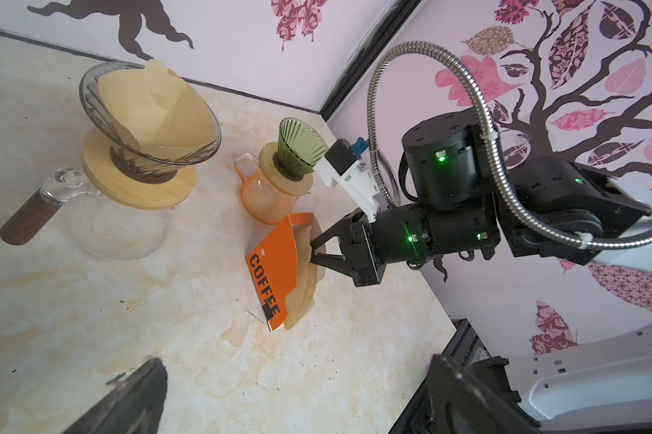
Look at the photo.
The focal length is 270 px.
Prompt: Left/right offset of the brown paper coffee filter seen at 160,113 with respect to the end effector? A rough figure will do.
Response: Left by 13 cm

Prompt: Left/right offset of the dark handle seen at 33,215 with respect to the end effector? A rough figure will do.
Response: Left by 23 cm

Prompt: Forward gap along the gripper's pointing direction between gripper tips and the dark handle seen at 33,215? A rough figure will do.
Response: Roughly 15 cm

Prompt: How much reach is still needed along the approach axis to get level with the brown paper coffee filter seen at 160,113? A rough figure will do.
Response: Roughly 22 cm

